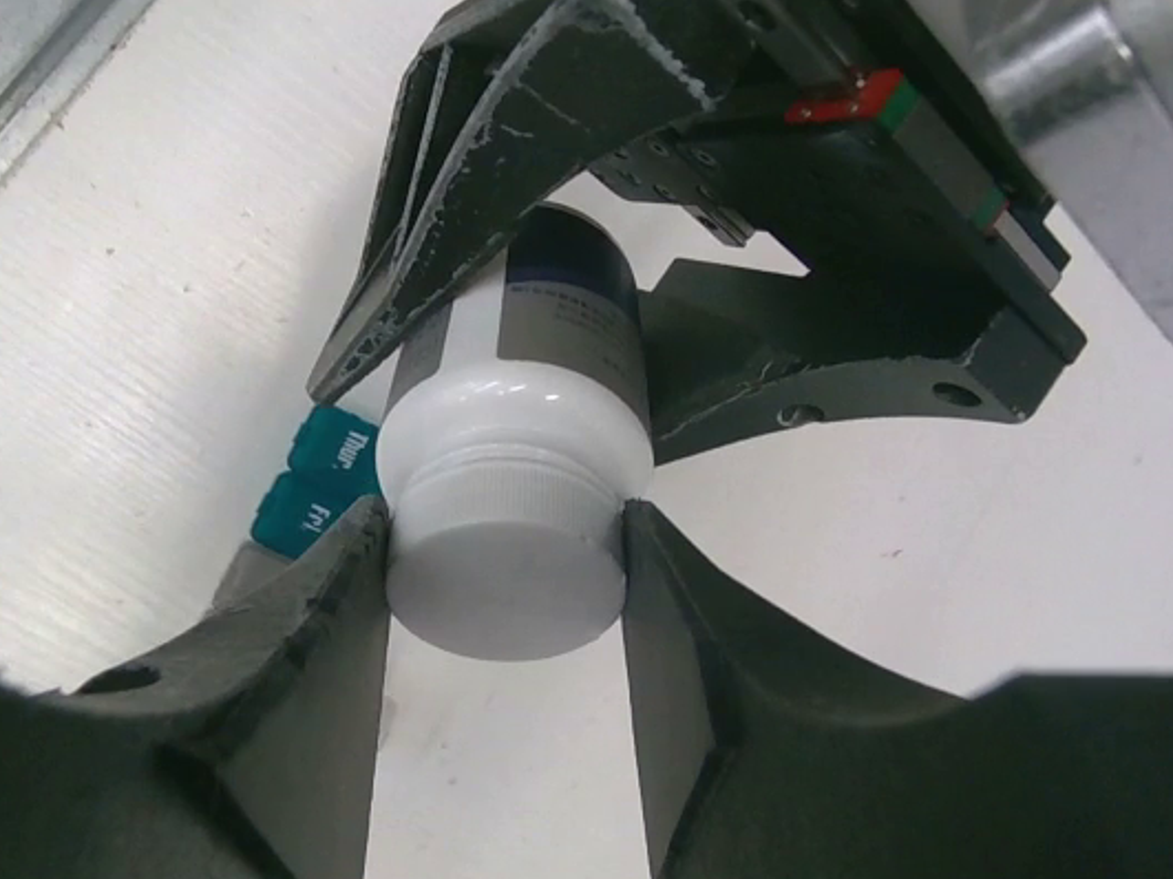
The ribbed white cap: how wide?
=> About 0.035 meters.
